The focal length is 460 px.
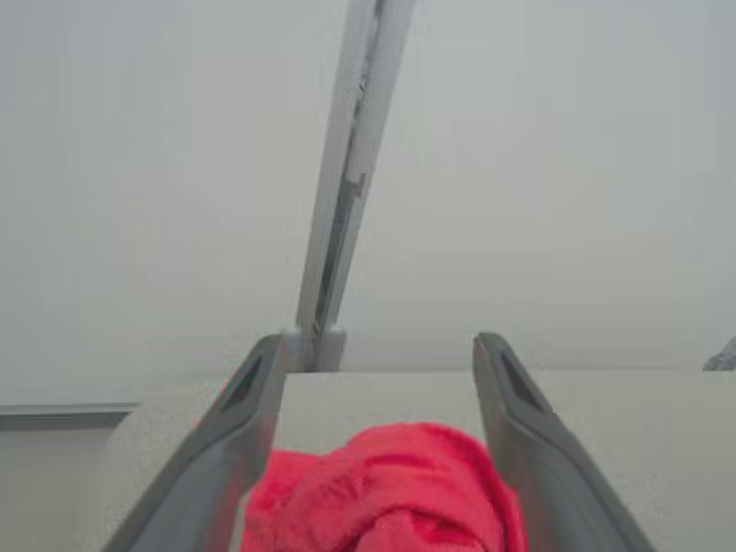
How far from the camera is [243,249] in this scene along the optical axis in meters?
0.664

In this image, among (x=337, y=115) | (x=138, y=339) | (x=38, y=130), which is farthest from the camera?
(x=138, y=339)

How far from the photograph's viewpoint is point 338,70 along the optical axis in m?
0.552

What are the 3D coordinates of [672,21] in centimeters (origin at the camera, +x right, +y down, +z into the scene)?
(38.8, -32.5, 56.4)

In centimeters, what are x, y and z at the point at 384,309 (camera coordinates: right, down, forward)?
(2.5, 5.1, 71.7)

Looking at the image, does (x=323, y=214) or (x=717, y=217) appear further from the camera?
(x=717, y=217)

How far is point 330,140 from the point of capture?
0.603m

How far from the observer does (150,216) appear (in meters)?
0.587

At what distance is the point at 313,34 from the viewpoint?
0.519m

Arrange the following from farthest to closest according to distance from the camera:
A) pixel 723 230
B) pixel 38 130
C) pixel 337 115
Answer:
pixel 723 230
pixel 337 115
pixel 38 130

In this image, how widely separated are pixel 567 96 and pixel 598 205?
195 mm

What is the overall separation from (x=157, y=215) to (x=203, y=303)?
0.536ft

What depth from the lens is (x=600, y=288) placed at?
818mm

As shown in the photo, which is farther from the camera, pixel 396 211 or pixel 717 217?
pixel 717 217

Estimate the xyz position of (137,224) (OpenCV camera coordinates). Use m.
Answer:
(-0.298, -0.067, 0.587)

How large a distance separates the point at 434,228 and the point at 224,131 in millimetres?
308

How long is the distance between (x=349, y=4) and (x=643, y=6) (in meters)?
0.361

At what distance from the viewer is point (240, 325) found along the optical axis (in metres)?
0.744

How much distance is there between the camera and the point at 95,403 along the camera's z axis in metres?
0.711

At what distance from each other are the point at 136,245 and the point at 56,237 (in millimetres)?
90

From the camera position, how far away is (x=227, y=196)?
1.990ft

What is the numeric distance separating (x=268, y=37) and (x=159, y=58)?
119mm

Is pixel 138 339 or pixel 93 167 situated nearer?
pixel 93 167
